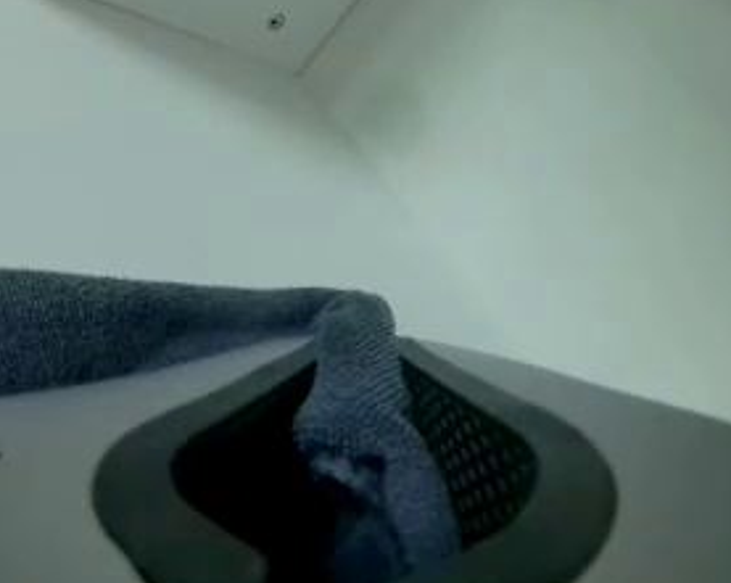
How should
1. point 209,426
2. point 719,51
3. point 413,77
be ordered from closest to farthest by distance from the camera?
point 209,426, point 719,51, point 413,77

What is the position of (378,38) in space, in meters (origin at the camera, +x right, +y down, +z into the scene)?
(0.010, -0.191, 0.261)

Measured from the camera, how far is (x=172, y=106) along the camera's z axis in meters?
0.173

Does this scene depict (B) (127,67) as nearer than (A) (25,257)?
No

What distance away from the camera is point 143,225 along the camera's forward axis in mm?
130

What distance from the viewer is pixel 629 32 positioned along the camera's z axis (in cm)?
17.3

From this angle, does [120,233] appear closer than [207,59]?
Yes

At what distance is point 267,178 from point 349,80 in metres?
0.141

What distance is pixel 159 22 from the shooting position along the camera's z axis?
19.5cm

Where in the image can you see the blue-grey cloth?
(88, 328)

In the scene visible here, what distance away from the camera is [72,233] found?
10.8cm

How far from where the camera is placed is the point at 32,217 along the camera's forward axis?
0.327ft

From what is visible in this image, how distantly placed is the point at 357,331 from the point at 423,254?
16.3 centimetres

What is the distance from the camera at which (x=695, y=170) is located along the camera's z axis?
17.8 cm

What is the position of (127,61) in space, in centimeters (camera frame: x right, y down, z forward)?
(-12.5, -10.8, 16.3)

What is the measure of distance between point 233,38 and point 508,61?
0.197m

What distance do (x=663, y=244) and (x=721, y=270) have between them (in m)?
0.037

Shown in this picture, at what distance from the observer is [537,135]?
221mm
